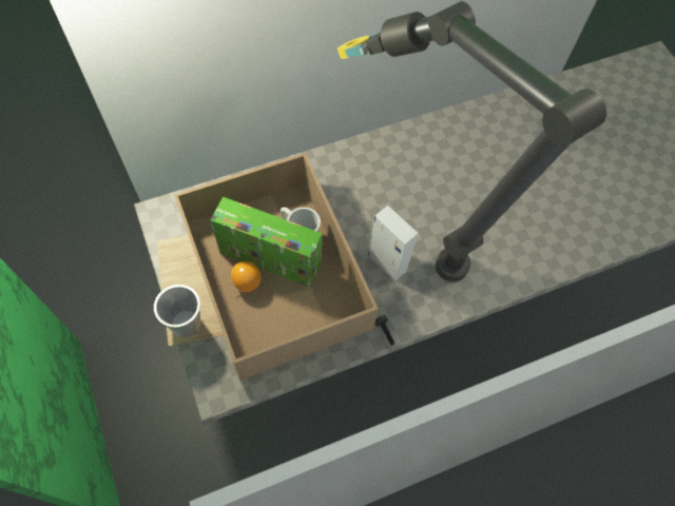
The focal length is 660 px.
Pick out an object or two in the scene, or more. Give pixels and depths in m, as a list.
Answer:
- box [267,241]: 1.328 m
- cup [179,310]: 1.404 m

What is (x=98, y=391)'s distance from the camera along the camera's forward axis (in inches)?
78.32

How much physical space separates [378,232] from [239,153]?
2.551 ft

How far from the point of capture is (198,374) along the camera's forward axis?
135.8 cm

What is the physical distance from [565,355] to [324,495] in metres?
0.539

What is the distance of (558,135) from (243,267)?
0.729 m

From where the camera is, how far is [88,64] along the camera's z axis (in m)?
1.488

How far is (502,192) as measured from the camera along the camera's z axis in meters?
1.109

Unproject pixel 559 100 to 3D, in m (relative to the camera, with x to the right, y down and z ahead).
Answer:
(0.304, -0.209, 0.904)

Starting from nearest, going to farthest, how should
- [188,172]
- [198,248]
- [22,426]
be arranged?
[22,426], [198,248], [188,172]

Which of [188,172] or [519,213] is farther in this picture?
[188,172]

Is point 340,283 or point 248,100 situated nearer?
point 340,283

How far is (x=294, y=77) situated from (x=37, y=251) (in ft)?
3.516

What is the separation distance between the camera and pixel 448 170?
160.4 cm

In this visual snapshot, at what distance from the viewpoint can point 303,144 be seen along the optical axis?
2087mm

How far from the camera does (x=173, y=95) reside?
1676 millimetres

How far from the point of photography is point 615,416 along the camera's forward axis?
6.602 feet

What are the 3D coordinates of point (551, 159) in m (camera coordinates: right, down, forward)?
(0.315, -0.138, 0.974)
